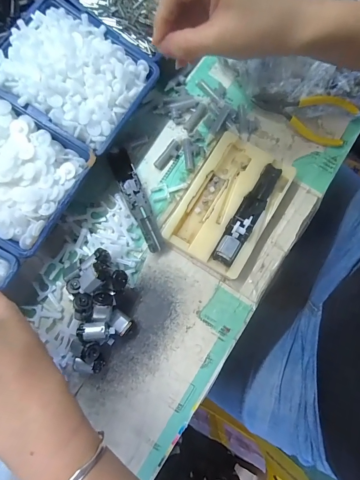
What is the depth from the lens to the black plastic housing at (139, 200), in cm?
31.5
